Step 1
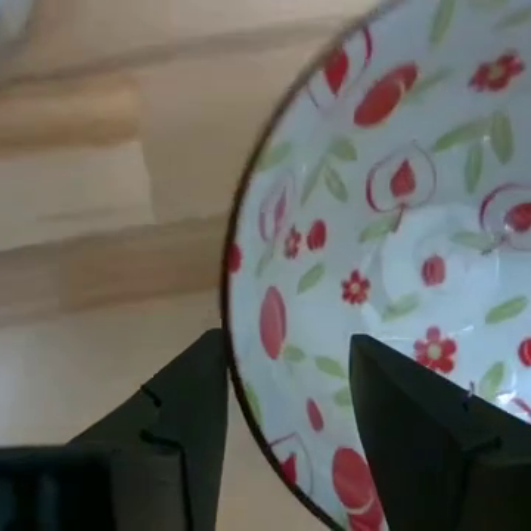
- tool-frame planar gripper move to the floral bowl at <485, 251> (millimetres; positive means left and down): (-57, -14)
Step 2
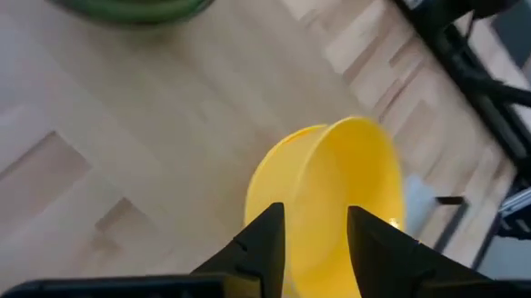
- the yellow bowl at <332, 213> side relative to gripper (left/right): right
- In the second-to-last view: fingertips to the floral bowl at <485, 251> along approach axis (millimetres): 33
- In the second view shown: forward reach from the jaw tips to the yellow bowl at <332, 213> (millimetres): 105
